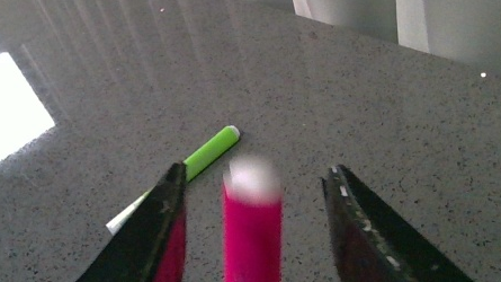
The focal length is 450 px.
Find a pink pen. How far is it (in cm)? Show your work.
Location: (253, 257)
Endpoints: (223, 247), (280, 247)
Apparent span = 280 - 223 = 57 px
Actual span ≈ 1.4 cm
Depth = focal length · actual span / apparent span = 450 · 1.4 / 57 = 11.1 cm
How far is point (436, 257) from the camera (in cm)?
6.9
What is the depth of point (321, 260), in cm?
28.3
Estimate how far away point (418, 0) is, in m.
0.38
